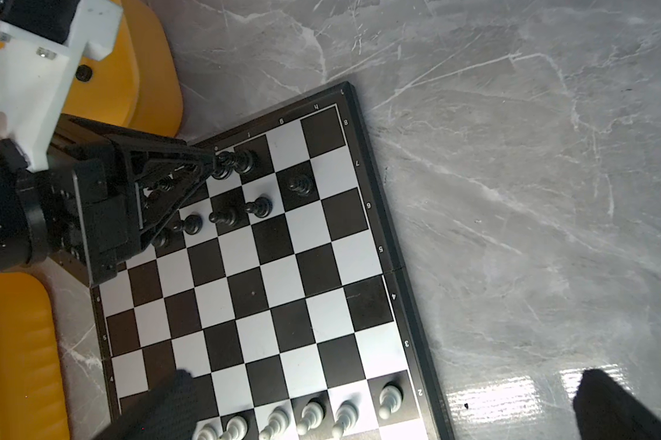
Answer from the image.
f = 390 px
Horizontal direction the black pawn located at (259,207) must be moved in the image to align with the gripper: right.
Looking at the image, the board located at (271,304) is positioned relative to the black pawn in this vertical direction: down.
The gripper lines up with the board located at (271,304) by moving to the left.
